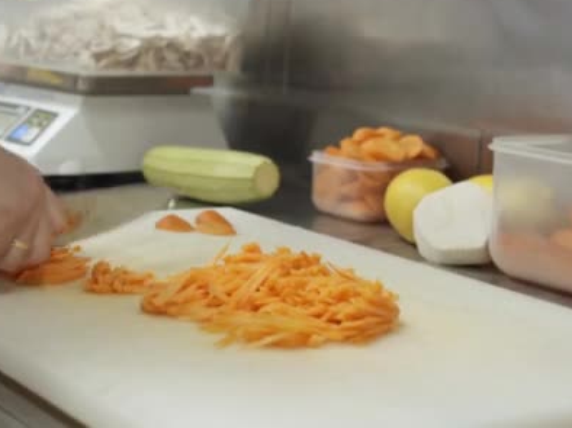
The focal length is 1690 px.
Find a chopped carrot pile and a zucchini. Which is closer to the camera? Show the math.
Chopped carrot pile: at (276, 299), depth ≈ 145.2 cm
Zucchini: at (212, 174), depth ≈ 188.2 cm
Compare the depths: 145.2 < 188.2
Answer: chopped carrot pile
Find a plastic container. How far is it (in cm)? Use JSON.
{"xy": [103, 7], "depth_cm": 198.4}
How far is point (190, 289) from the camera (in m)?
1.481
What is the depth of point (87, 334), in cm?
142.4
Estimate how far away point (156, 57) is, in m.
2.013
